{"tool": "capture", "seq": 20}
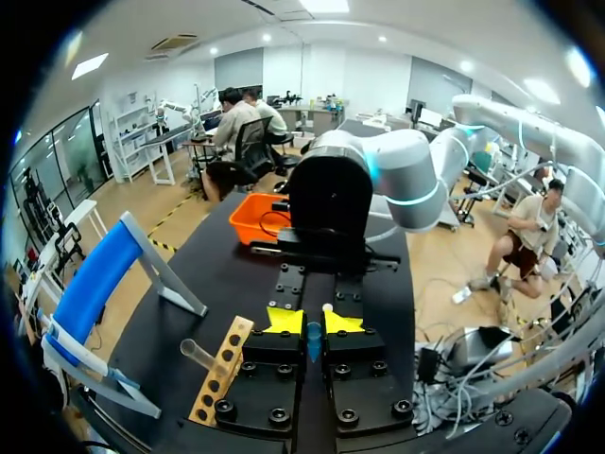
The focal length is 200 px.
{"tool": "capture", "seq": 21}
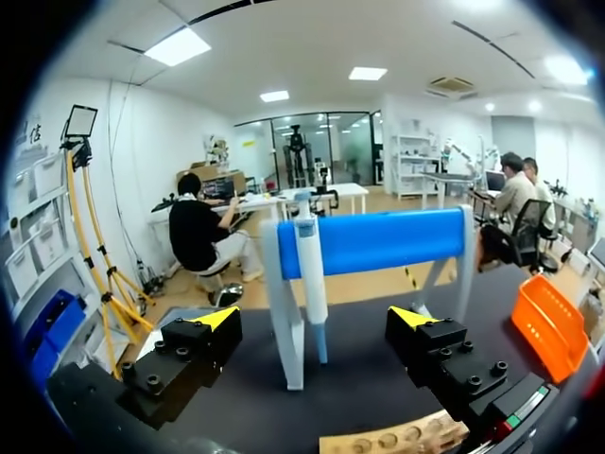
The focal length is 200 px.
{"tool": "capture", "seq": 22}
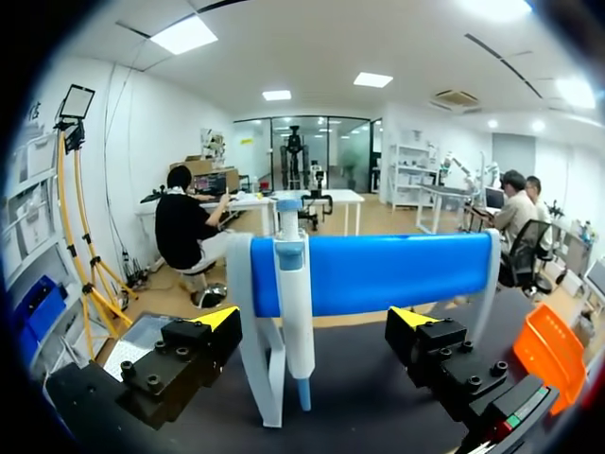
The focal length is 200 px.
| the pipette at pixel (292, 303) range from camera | 0.13 m. |
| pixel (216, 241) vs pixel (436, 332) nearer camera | Pixel (436, 332). |
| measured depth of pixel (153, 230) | 2.06 m. |
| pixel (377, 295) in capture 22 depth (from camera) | 0.17 m. |
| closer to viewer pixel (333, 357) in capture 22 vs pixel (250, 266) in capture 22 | Pixel (250, 266) in capture 22. |
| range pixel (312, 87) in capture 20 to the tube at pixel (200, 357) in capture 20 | 5.29 m. |
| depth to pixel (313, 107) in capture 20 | 3.35 m. |
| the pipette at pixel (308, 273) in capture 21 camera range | 0.21 m. |
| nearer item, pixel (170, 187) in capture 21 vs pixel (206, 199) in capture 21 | Pixel (206, 199) in capture 21. |
